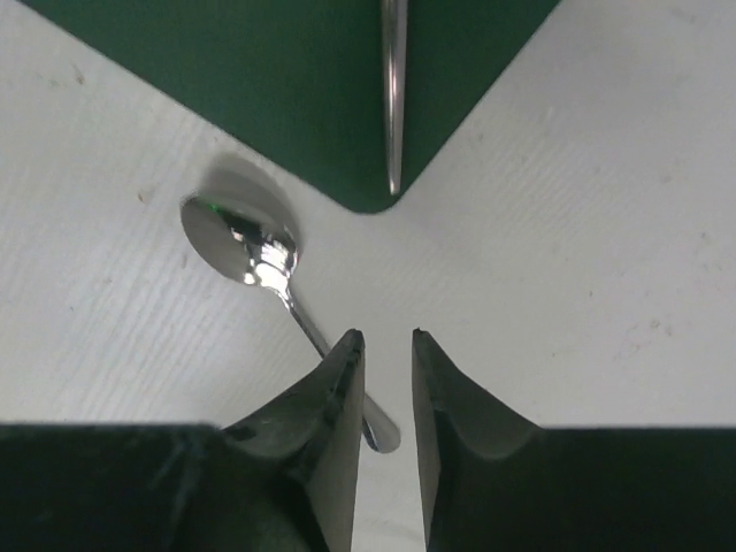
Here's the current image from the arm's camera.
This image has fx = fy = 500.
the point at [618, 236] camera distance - 7.9 inches
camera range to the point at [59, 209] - 7.7 inches
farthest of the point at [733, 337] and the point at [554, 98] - the point at [733, 337]
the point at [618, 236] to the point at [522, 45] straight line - 3.5 inches
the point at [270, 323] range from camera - 8.9 inches
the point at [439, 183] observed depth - 7.4 inches
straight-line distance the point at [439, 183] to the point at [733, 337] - 6.7 inches
